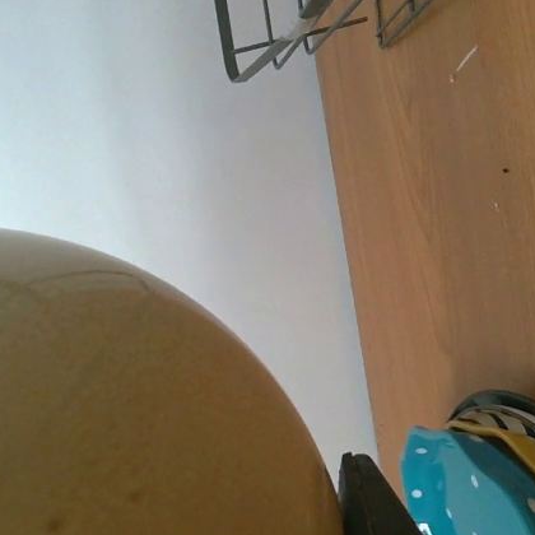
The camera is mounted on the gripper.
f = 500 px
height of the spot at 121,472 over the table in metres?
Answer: 0.207
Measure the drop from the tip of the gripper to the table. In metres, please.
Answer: 0.181
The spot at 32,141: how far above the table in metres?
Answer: 0.313
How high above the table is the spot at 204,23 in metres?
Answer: 0.116
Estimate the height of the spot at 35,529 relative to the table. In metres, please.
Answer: 0.216
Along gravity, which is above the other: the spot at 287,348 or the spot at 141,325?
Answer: spot at 141,325
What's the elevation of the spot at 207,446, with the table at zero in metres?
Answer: 0.197
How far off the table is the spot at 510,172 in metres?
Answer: 0.000
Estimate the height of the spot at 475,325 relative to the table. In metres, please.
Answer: 0.000
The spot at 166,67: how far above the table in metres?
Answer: 0.165
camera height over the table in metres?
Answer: 0.197
